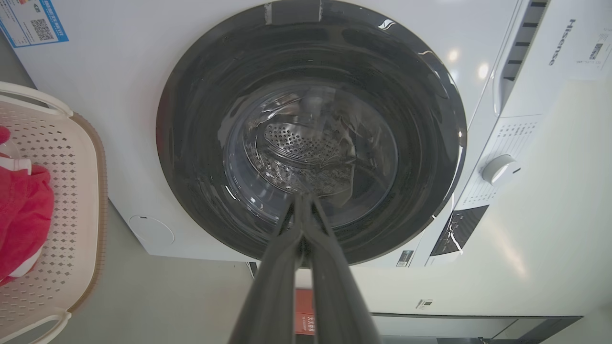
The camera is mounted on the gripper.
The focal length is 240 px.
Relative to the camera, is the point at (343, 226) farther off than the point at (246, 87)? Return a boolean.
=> true
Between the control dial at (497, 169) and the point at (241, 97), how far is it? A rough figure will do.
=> 44 cm
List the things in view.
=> A front-loading washing machine, a laundry basket with red cloth in it, and the gripper are in view.
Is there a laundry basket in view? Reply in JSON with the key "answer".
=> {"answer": "yes"}
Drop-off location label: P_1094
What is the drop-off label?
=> The label is P_1094.
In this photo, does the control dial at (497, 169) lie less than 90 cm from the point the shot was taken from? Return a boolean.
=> true
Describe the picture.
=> A gripper points at the round door of a white front-loading washing machine, with a basket of red cloth beside it, and the view is turned sideways.
